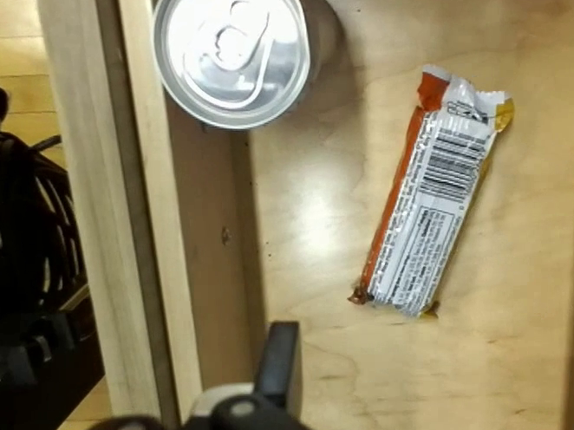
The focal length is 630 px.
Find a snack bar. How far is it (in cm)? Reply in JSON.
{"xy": [433, 196], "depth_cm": 30.3}
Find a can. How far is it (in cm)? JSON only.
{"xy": [232, 48], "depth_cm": 21.2}
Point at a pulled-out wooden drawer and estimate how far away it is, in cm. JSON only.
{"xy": [166, 226], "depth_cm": 24.8}
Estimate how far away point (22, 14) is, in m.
0.995
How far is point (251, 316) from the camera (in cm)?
35.9
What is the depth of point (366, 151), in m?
0.325
